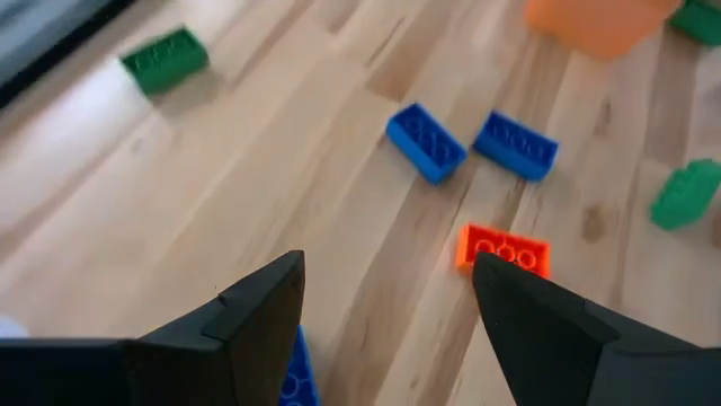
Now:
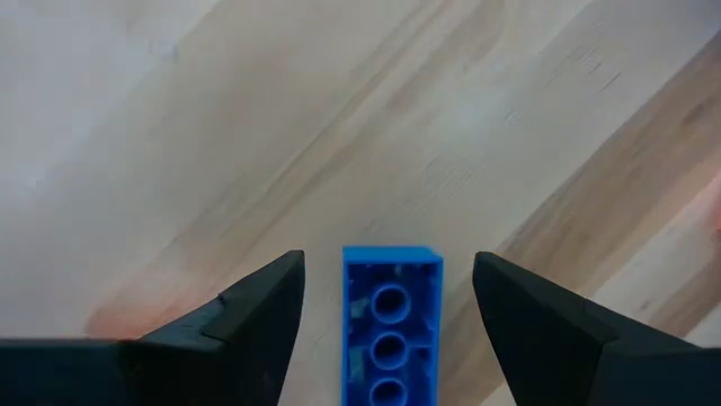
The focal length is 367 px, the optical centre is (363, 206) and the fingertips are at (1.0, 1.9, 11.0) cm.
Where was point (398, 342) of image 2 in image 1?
[293, 376]
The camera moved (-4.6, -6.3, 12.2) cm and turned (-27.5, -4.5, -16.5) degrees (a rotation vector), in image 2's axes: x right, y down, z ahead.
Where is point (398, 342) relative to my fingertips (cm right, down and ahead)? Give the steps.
Match in image 1: (293, 376)
Lens distortion: small
With the camera's turn undone = (293, 376) rotated by (27.5, 4.5, 16.5) degrees = (310, 170)
Parallax in y = 170 - 342 = -172 px
Pixels from centre = 170 - 206 = -36 px
Depth = (focal length × move down - pixels from centre × move ahead) / parallax = (367 × (-6.3) - (-36) × 12.2) / (-172) = (-2312.1 - (-439.2)) / (-172) = -1872.9 / (-172) = 10.9 cm
Right of the camera = (x - centre x) × depth / focal length = (398 - 363) × 10.9 / 367 = 1.0 cm
Down from the camera = (y - centre y) × depth / focal length = (342 - 206) × 10.9 / 367 = 4.0 cm
From the fingertips = (right, down, depth) - fingertips = (1.0, 4.0, 10.9) - (1.0, 1.9, 11.0) = (0.0, 2.1, -0.1) cm
If I closed now, would that point be between the fingertips? no
